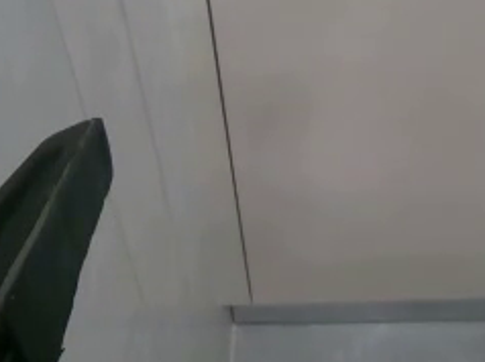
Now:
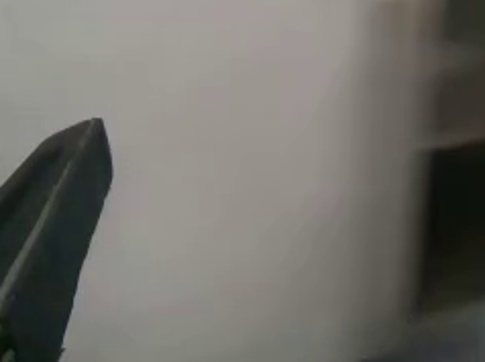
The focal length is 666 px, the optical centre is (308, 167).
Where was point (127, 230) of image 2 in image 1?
[333, 112]
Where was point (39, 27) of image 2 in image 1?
out of view
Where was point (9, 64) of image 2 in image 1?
out of view
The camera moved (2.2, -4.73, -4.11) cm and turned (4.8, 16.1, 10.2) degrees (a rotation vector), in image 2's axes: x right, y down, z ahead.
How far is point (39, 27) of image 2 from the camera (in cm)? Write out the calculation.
Match in image 1: out of view, so can't triangulate
Depth ≈ 47.4 cm
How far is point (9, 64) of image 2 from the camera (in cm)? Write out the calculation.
Match in image 1: out of view, so can't triangulate
Depth ≈ 47.9 cm
